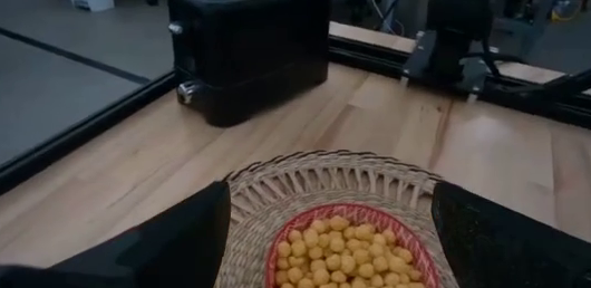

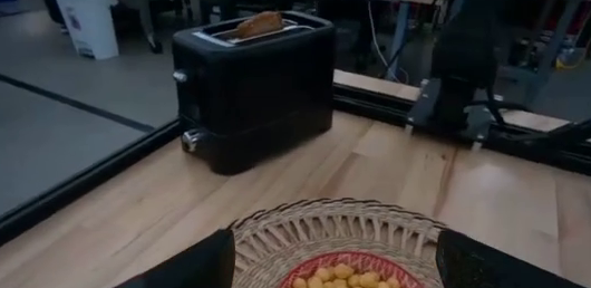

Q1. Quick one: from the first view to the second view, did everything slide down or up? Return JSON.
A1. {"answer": "down"}

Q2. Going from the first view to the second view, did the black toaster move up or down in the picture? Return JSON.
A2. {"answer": "down"}

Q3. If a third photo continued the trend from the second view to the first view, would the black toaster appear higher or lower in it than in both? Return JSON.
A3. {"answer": "higher"}

